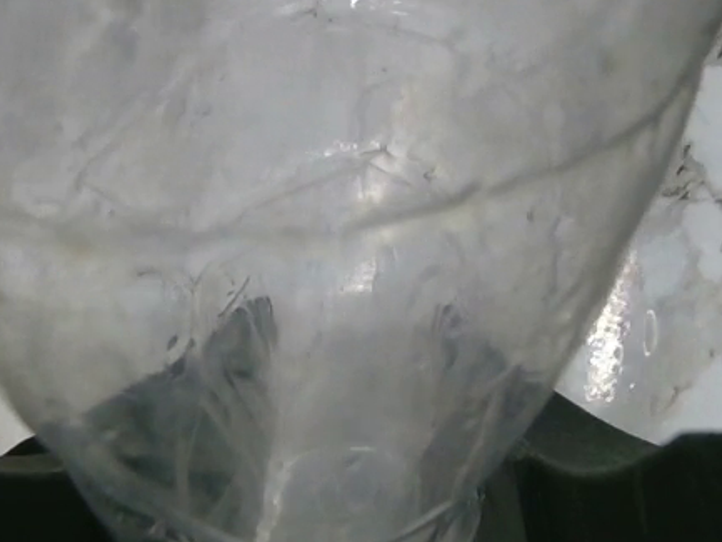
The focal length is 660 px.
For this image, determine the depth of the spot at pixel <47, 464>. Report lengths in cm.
6.5
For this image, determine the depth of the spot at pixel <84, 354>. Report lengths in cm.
20.3
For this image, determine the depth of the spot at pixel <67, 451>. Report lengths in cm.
7.3
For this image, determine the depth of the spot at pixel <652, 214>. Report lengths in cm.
21.3
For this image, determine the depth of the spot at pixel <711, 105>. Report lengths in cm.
22.3
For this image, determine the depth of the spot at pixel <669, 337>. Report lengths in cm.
20.1
